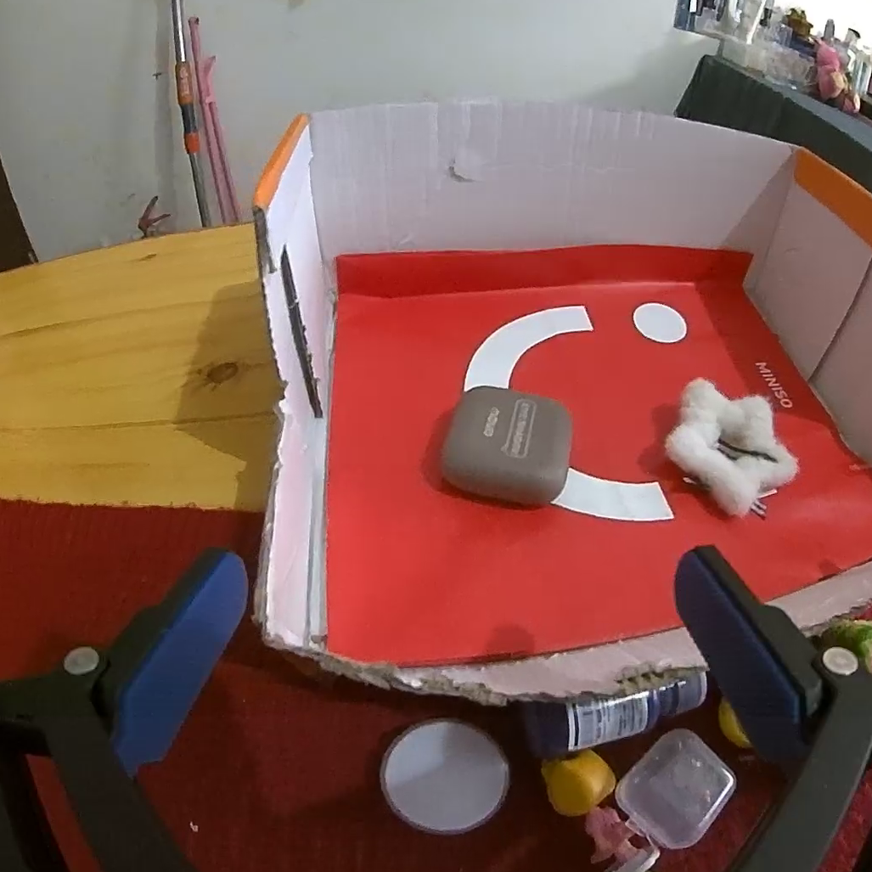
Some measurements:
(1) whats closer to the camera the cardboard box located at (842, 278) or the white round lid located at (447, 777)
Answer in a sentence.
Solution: In the comparison between the cardboard box located at (842, 278) and the white round lid located at (447, 777), the closer to the camera is the white round lid.
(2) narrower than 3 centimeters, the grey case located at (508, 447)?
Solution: No.
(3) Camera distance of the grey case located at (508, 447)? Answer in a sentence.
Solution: The camera depth at the grey case located at (508, 447) is 19.3 centimeters.
